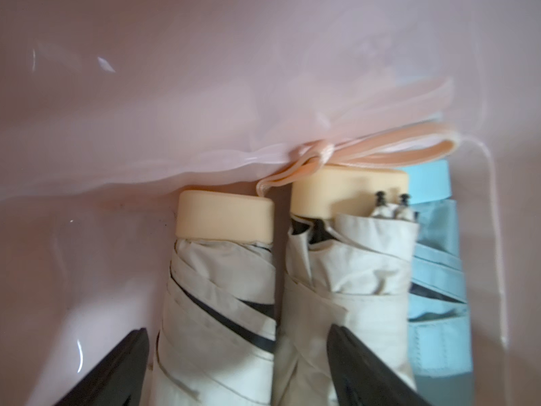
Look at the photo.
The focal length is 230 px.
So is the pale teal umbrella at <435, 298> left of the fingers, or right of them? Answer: Right
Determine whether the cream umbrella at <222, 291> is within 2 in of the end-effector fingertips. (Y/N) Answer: Y
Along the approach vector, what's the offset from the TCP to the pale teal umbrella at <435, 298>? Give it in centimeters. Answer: About 3.1 cm
